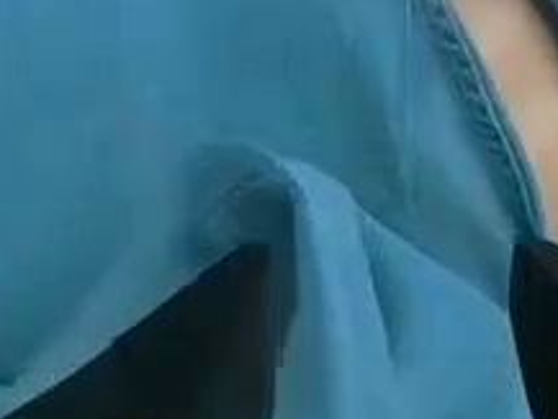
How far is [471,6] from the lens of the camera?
376mm

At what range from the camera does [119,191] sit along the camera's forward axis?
1.023 ft

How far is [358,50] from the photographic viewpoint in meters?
0.33

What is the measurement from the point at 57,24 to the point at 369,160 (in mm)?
130

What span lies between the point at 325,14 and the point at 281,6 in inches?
0.70

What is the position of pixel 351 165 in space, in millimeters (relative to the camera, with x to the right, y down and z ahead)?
(29, -18, 333)

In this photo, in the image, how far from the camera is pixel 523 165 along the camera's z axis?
352 mm

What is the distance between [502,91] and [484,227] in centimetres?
7.1

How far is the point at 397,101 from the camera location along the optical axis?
1.099ft

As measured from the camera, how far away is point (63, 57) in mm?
305

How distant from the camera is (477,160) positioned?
0.35m

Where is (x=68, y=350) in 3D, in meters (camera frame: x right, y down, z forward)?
(-0.073, 0.049, 0.303)

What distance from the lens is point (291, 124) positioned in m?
0.33

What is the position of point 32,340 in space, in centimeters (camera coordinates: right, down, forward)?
(-8.6, 4.5, 30.2)

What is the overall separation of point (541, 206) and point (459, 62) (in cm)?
7.2

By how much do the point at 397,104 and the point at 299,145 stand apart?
0.144 ft

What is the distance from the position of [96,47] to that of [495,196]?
173mm

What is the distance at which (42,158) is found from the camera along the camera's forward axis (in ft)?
1.00
